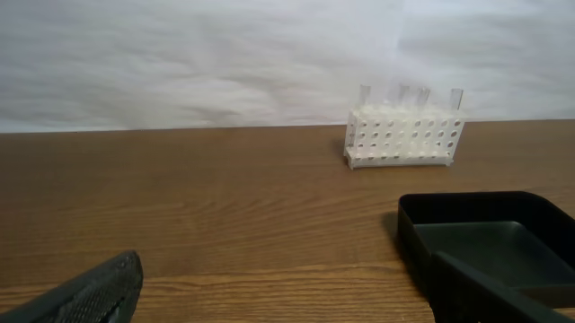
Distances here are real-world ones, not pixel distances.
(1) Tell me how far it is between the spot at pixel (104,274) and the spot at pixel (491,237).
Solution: The straight-line distance between the spot at pixel (104,274) and the spot at pixel (491,237) is 408 mm.
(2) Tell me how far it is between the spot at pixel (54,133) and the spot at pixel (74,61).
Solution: The straight-line distance between the spot at pixel (54,133) and the spot at pixel (74,61) is 162 mm.
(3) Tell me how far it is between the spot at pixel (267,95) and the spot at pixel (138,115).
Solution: The straight-line distance between the spot at pixel (267,95) and the spot at pixel (138,115) is 270 mm.
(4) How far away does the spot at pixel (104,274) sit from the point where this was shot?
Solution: Along the camera's viewing axis, the spot at pixel (104,274) is 79 mm out.
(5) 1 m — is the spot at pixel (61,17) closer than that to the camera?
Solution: Yes.
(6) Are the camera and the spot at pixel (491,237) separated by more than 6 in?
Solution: Yes.
